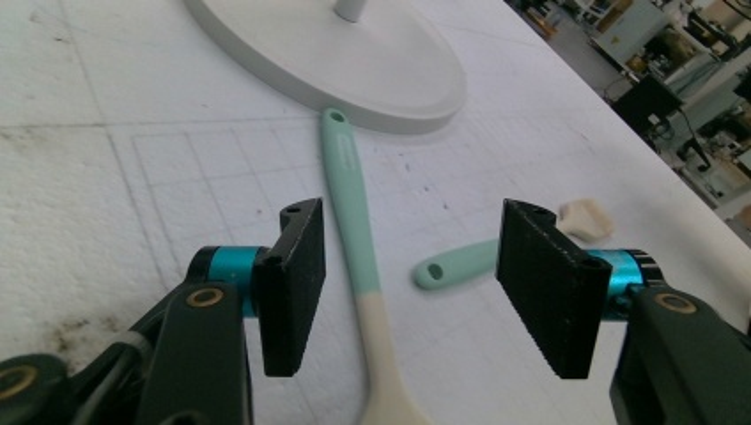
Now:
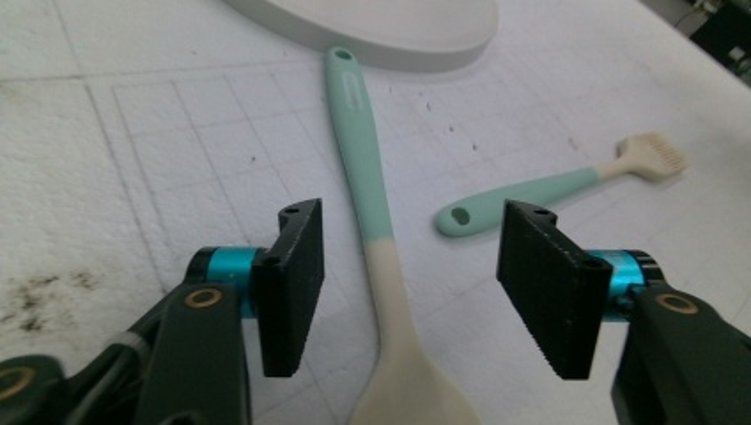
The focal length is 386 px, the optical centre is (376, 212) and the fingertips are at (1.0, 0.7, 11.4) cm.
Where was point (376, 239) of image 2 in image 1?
[365, 290]
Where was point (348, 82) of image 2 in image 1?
[342, 143]
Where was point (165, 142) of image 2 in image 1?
[181, 193]
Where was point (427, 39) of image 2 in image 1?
[408, 106]
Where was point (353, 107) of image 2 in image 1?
[346, 167]
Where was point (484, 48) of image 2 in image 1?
[454, 115]
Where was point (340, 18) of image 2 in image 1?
[335, 82]
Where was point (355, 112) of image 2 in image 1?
[348, 172]
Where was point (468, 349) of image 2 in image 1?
[440, 391]
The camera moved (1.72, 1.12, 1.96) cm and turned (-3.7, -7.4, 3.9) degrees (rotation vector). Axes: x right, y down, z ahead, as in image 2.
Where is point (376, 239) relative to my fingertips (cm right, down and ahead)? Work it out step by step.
Match in image 1: (365, 290)
Lens distortion: small
With the camera's turn undone = (365, 290) rotated by (3.7, 7.4, -3.9) degrees = (419, 264)
Disparity in x = 419 - 376 = 43 px
Pixels from centre = 419 - 376 = 43 px
Depth = (focal length * move right - pixels from centre * move ahead) / disparity = (386 * 1.72 - 43 * 1.96) / 43 = (663.92 - 84.28) / 43 = 579.64 / 43 = 13.5 cm
Right of the camera = (x - centre x) * depth / focal length = (376 - 376) * 13.5 / 386 = 0.0 cm
Down from the camera = (y - centre y) * depth / focal length = (239 - 212) * 13.5 / 386 = 0.9 cm
Offset = (right, down, depth) - fingertips = (0.0, 0.9, 13.5) - (1.0, 0.7, 11.4) = (-1.0, 0.2, 2.1) cm
If I closed now, would that point be between the fingertips? no
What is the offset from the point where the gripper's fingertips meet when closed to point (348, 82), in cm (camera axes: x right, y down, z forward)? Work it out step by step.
Match in image 1: (342, 143)
Lens distortion: small
With the camera's turn undone = (342, 143) rotated by (3.7, 7.4, -3.9) degrees = (386, 118)
Disparity in x = 386 - 348 = 38 px
Pixels from centre = 386 - 376 = 10 px
Depth = (focal length * move right - pixels from centre * move ahead) / disparity = (386 * 1.72 - 10 * 1.96) / 38 = (663.92 - 19.6) / 38 = 644.32 / 38 = 17.0 cm
Right of the camera = (x - centre x) * depth / focal length = (348 - 376) * 17.0 / 386 = -1.2 cm
Down from the camera = (y - centre y) * depth / focal length = (82 - 212) * 17.0 / 386 = -5.7 cm
Offset = (right, down, depth) - fingertips = (-1.2, -5.7, 17.0) - (1.0, 0.7, 11.4) = (-2.2, -6.4, 5.6) cm
If I closed now, would that point be between the fingertips? no
